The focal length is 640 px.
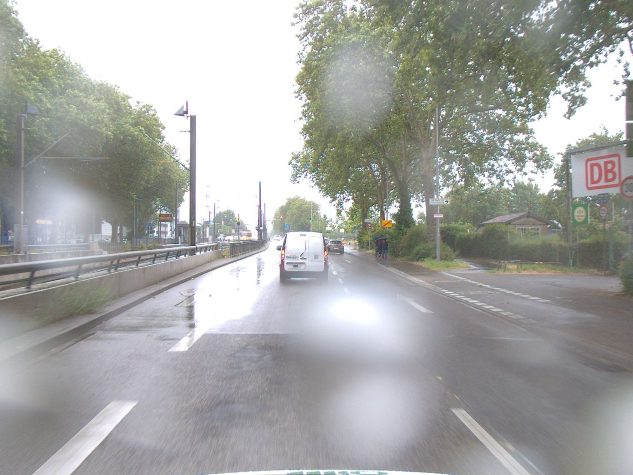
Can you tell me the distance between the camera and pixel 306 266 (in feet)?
71.4

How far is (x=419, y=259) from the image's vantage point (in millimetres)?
40951

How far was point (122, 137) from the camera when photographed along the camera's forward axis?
219ft

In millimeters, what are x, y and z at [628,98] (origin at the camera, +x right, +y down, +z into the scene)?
(7272, -3091, 15030)

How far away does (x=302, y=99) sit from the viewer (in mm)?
52662

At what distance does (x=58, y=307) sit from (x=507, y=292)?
1316cm

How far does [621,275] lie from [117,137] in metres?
59.2

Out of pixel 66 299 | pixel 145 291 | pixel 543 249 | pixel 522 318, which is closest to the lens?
pixel 66 299

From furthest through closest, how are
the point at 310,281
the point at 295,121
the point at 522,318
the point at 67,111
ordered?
the point at 67,111, the point at 295,121, the point at 310,281, the point at 522,318

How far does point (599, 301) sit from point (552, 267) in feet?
48.0

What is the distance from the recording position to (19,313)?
28.5 ft

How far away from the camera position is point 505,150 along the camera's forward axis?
43.5 meters

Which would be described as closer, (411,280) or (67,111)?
(411,280)

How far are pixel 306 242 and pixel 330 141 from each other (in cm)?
2910

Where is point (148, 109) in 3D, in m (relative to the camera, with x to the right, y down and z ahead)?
(-19.21, -13.99, 72.73)

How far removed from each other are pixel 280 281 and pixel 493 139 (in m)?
23.7

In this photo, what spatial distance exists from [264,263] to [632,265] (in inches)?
439

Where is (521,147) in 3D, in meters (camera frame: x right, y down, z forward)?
(14.04, -5.86, 44.02)

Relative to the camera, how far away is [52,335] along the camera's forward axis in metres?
8.82

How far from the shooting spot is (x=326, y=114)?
45.8 metres

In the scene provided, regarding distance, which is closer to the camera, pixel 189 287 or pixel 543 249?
pixel 189 287

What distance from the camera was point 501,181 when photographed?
4309 centimetres

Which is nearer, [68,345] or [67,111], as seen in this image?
[68,345]
